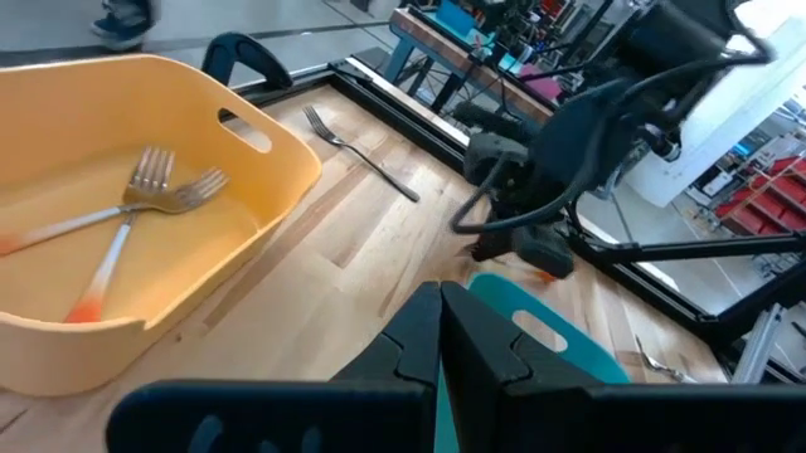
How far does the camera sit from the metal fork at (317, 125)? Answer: 50.4 centimeters
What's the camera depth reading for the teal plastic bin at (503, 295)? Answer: 30.9 centimeters
